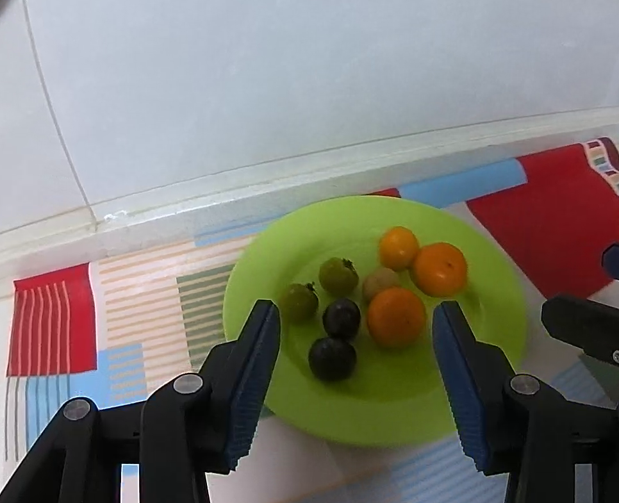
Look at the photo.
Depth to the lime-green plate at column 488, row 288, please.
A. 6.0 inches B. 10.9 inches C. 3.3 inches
B
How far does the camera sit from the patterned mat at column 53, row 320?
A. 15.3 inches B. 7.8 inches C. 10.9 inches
C
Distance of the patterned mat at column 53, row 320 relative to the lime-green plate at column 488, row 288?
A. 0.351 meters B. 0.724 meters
A
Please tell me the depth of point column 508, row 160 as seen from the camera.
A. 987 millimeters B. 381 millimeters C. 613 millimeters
B
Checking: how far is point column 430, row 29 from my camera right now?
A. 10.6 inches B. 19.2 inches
A
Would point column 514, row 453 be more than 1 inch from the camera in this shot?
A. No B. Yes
B
